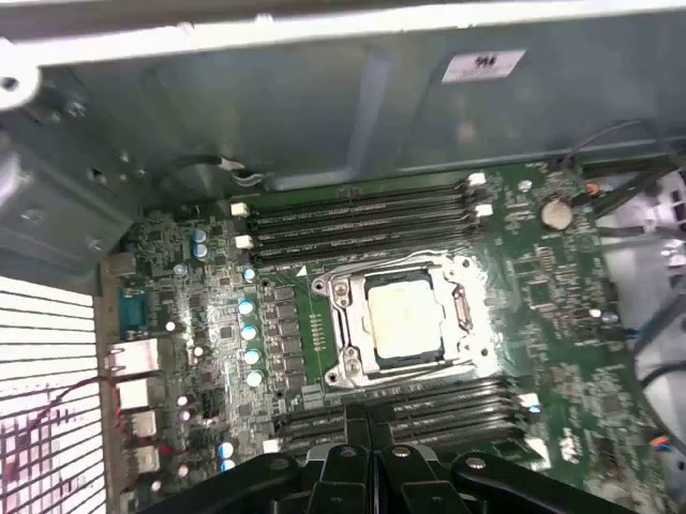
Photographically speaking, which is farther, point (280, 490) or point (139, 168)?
point (139, 168)

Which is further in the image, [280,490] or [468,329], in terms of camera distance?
[468,329]

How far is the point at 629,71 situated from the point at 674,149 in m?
0.145

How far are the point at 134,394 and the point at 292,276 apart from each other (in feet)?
0.347

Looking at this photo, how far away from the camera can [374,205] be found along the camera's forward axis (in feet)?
0.889

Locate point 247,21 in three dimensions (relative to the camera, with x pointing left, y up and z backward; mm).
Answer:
(27, 70, -124)

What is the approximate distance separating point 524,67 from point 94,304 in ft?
0.755

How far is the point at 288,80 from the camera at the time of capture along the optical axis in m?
0.165

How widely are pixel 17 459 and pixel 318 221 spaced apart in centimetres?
18.1

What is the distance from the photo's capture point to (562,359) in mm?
263

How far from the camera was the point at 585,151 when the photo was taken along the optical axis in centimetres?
28.6

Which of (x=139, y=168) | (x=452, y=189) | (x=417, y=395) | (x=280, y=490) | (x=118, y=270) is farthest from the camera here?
(x=452, y=189)

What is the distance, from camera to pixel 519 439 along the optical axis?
0.240 m

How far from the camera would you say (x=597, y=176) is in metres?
0.305

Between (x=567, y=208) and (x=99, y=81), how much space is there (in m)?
0.267

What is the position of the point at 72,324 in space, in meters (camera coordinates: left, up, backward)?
(0.123, -0.029, -0.193)

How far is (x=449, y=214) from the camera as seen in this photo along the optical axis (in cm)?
27.2

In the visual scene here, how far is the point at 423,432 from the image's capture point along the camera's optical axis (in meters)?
0.246

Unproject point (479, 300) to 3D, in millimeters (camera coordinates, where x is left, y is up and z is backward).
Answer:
(-87, -24, -265)

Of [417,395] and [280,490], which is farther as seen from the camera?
[417,395]

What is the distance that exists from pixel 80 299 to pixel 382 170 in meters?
0.181

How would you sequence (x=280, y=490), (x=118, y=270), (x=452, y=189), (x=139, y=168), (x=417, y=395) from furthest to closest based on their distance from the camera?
(x=452, y=189) → (x=417, y=395) → (x=118, y=270) → (x=139, y=168) → (x=280, y=490)

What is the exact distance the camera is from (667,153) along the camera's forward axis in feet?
0.909
